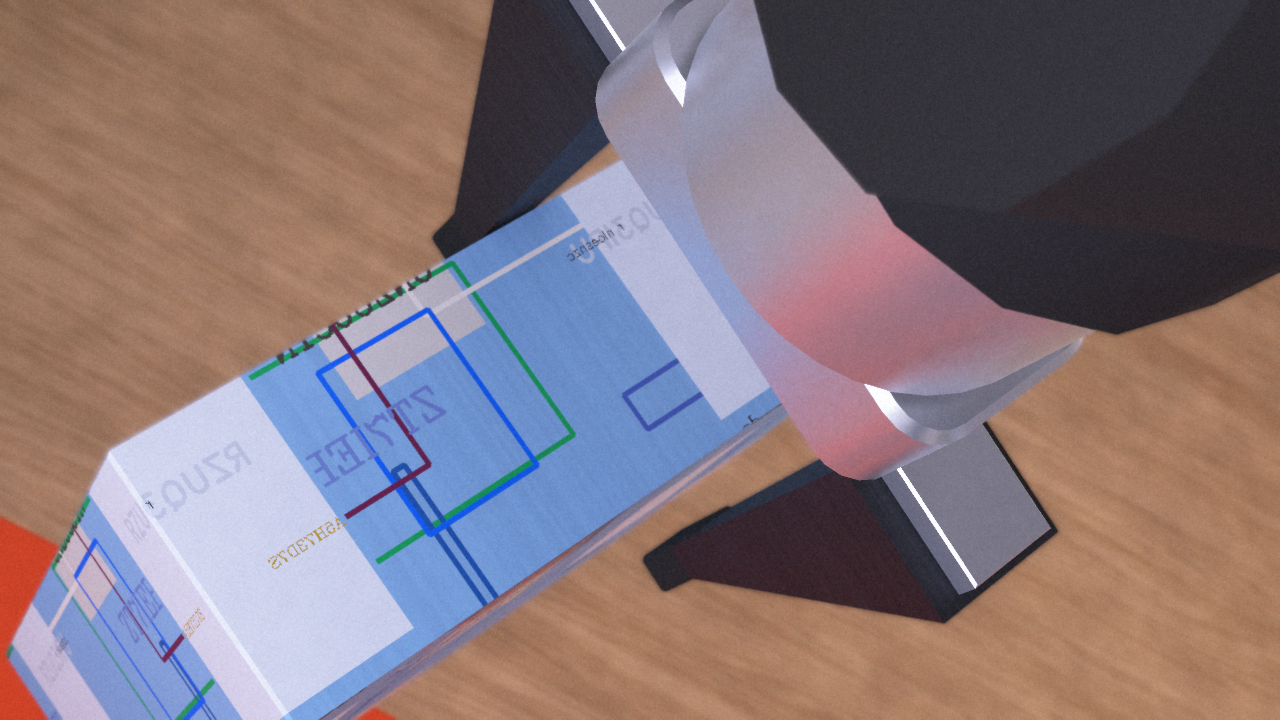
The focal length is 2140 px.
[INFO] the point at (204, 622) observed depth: 0.382m.
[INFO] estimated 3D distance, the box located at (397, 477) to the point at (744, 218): 0.115m.
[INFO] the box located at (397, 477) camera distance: 0.398m.
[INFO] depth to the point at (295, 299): 1.899m.
